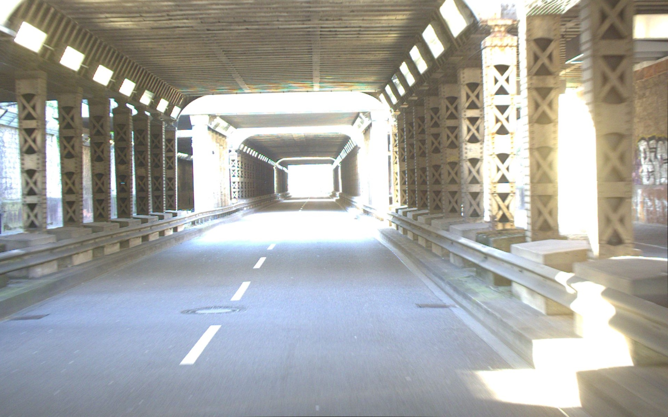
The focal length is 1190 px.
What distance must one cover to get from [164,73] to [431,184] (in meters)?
8.20

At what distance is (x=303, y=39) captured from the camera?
1039 inches

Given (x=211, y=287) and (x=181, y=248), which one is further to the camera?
(x=181, y=248)

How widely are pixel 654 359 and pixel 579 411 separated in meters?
0.76

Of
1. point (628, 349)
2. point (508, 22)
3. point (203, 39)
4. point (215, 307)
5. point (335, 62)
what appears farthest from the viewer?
point (335, 62)

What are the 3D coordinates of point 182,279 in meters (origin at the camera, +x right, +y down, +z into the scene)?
(-2.51, 1.26, 20.03)

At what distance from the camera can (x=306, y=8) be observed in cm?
2159

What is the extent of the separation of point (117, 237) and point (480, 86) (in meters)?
8.81

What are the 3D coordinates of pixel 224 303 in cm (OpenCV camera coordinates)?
(-142, 131, 1581)

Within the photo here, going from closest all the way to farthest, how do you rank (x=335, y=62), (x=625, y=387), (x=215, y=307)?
(x=625, y=387), (x=215, y=307), (x=335, y=62)

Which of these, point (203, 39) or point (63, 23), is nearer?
point (63, 23)

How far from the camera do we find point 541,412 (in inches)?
322

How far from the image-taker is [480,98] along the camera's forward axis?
68.7ft

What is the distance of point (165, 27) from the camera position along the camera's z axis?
932 inches

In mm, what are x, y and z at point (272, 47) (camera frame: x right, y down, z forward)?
(-1373, -3618, 27634)

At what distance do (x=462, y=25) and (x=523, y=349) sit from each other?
10191 millimetres

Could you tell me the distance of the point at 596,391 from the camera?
26.7 feet

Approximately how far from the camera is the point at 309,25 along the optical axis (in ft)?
78.9

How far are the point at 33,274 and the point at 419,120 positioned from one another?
17.6m

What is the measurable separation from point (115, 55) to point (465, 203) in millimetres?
8442

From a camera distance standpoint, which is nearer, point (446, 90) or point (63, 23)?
point (63, 23)

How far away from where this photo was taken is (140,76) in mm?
29710

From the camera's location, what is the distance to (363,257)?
24276 mm
